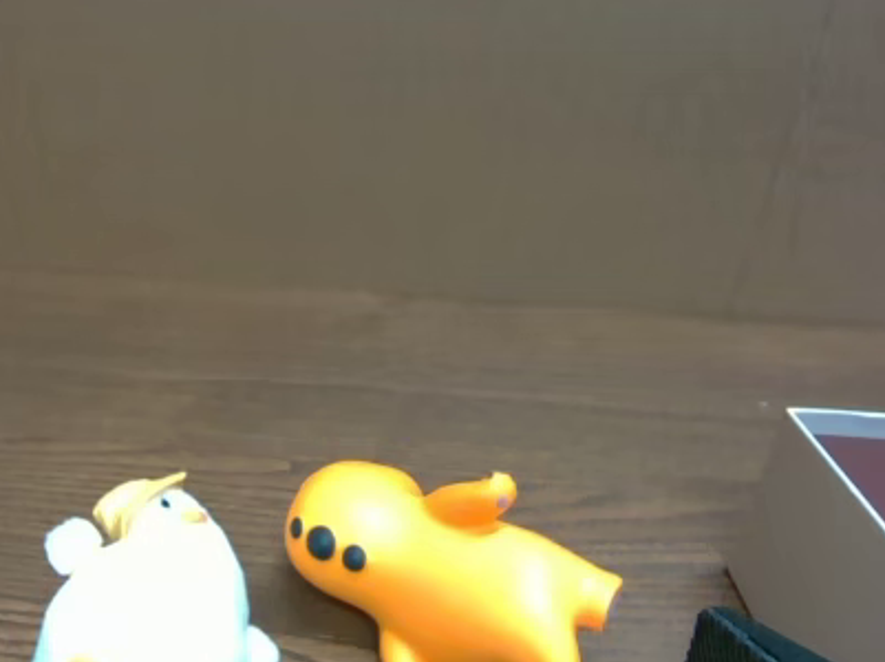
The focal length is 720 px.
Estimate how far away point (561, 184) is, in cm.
55.9
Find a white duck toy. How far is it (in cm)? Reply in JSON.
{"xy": [153, 627], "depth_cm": 23.1}
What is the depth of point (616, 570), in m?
0.344
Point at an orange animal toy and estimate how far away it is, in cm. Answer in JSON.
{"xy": [462, 585], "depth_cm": 26.3}
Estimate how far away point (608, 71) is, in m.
0.514
